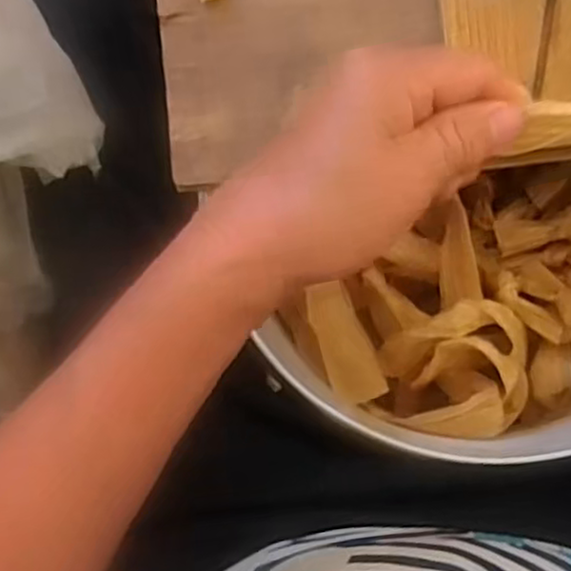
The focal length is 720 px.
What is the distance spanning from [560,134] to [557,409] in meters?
0.228

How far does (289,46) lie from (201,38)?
0.047m

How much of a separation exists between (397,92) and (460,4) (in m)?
0.137

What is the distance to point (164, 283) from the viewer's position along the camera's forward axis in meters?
0.246

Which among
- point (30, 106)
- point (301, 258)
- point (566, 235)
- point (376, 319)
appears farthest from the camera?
point (376, 319)

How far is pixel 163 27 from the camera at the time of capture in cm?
38.1

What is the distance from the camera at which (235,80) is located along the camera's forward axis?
377 mm

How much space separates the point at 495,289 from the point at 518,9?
154 mm

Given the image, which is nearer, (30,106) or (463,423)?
(30,106)

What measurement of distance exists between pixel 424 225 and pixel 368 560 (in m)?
0.202

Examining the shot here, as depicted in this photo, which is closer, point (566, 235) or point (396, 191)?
point (396, 191)

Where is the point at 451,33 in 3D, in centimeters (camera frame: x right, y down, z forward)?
(8.0, -12.1, 34.6)

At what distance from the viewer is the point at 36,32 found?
342 millimetres

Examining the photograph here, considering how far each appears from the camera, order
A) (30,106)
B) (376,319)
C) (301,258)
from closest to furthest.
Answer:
(301,258)
(30,106)
(376,319)

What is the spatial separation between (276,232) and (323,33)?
182 millimetres

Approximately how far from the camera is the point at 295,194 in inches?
9.22

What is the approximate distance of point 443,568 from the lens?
29.0 centimetres

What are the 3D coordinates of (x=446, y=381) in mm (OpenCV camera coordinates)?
(101, 60, 446)

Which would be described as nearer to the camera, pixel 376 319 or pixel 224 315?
pixel 224 315

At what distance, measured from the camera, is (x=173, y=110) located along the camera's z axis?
0.375 meters

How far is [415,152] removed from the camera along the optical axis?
9.36 inches

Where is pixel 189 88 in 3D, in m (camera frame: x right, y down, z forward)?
(-0.050, -0.103, 0.377)

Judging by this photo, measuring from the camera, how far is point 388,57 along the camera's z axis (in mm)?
243
